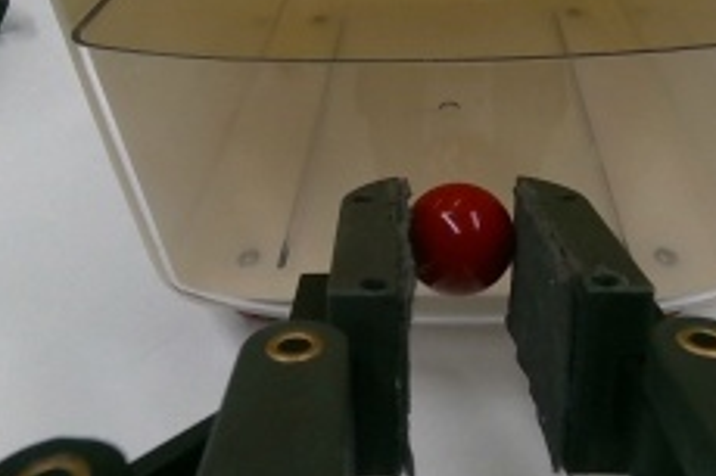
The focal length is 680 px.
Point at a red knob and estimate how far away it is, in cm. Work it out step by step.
Pixel: (459, 238)
Opposite edges: (460, 185), (460, 294)
Span in pixels = 294 - 185 = 109 px
Real span ~ 1.6 cm
Depth = focal length * real span / span in pixels = 680 * 1.6 / 109 = 10.0 cm
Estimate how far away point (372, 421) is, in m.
0.074
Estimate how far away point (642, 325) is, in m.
0.073
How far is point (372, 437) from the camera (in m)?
0.075
